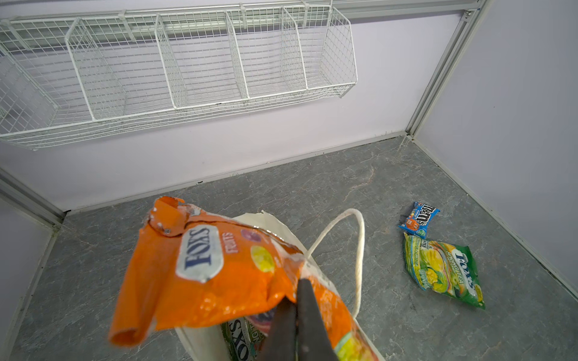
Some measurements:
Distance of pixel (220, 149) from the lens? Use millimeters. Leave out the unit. 604
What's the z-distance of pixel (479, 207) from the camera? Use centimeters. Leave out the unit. 58.8
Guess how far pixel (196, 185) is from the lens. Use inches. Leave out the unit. 24.2
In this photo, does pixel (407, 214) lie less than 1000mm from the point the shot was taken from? Yes.
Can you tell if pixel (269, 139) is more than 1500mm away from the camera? No.
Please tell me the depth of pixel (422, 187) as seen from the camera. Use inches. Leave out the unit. 24.8
